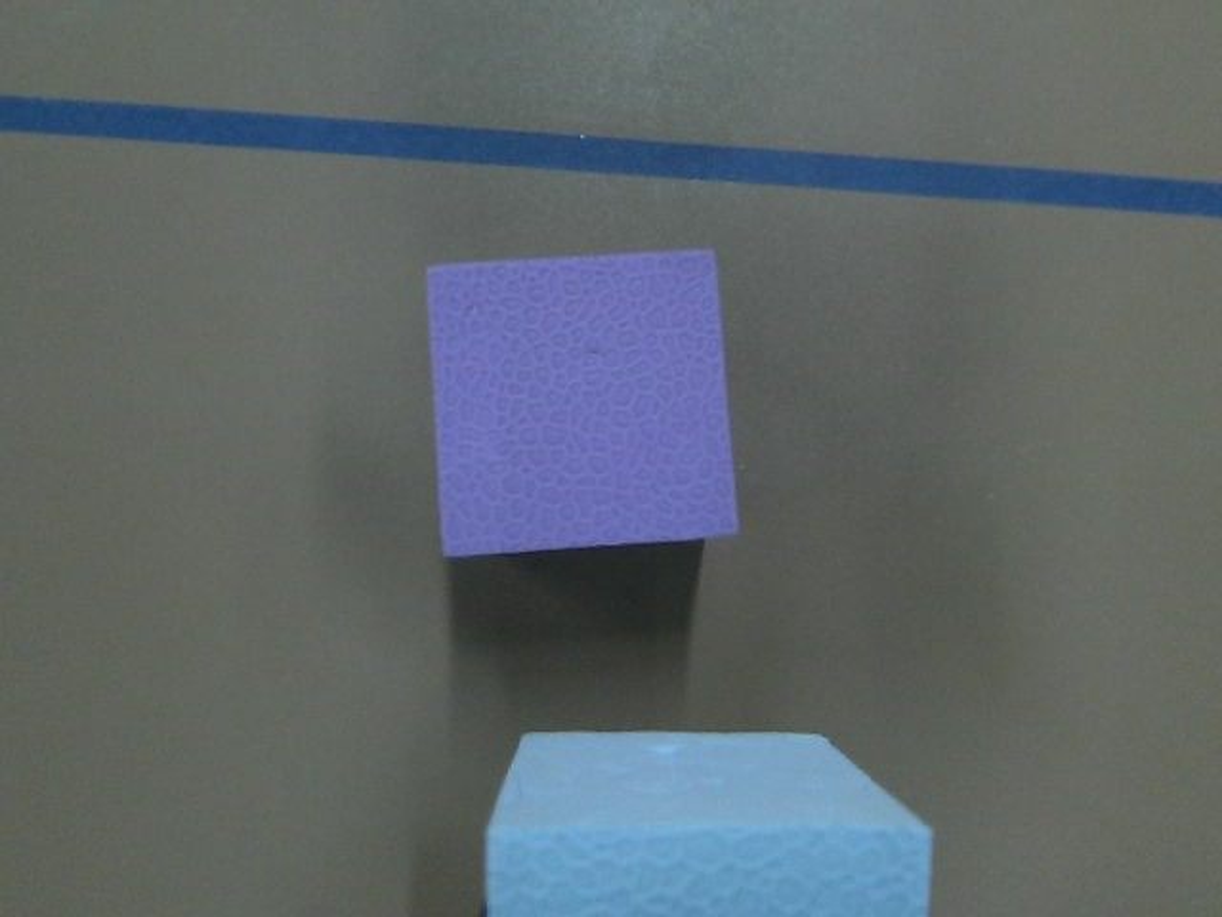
Input: Not the length, the width: how wide is the purple block at (581, 404)? [mm] Reply in plain English.
Output: My estimate is 60 mm.
Input: What depth would a depth sensor at the camera report for the purple block at (581, 404)? [mm] Reply in plain English.
Output: Somewhere near 180 mm.
Input: What's the z-distance of the blue block at (707, 831) from the camera? [mm] Reply in plain English.
Output: Maybe 121 mm.
